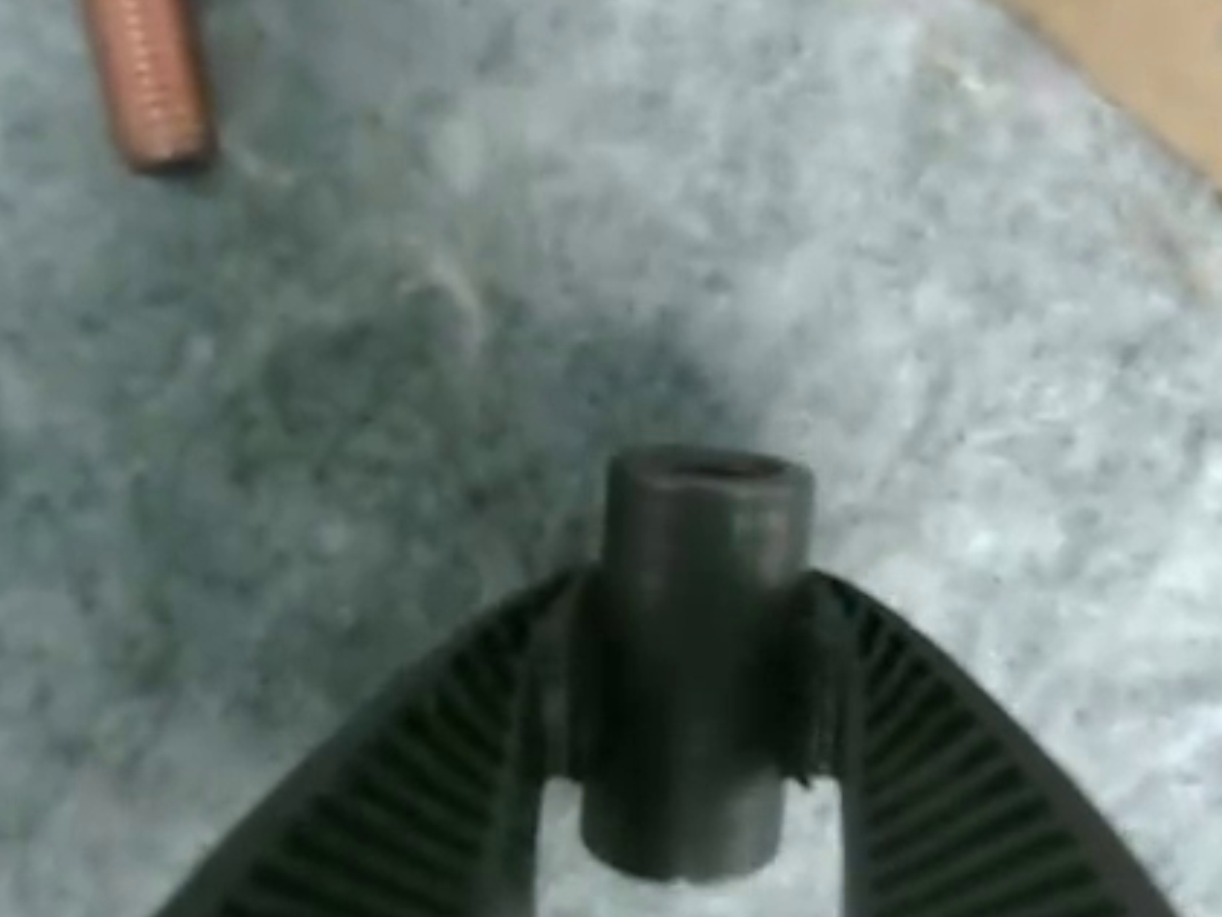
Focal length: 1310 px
Could a parallel gripper set to 9 mm close around the gripped sleeve at pixel (698, 654)?
No.
How long is the gripped sleeve at pixel (698, 654) in reality?
36 mm.
